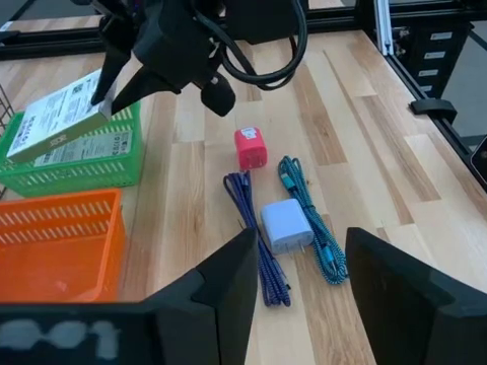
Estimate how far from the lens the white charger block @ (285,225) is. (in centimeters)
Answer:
31.8 centimeters.
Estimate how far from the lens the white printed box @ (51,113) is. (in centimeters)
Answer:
33.2 centimeters.
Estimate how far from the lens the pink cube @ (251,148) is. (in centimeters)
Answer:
38.5 centimeters.
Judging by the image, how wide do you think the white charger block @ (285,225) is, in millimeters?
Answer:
43 millimeters.
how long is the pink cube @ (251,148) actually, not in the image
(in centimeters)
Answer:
5.0 centimeters.
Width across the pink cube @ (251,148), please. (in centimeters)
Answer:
3.3 centimeters.
